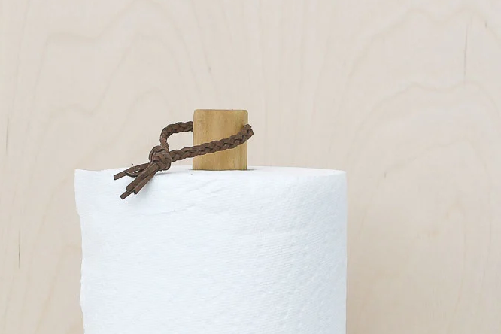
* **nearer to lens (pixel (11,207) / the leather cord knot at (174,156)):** The leather cord knot at (174,156).
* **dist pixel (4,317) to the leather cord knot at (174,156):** 0.222 meters.
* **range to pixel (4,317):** 1.106 meters.
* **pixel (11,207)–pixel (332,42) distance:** 0.232 meters.
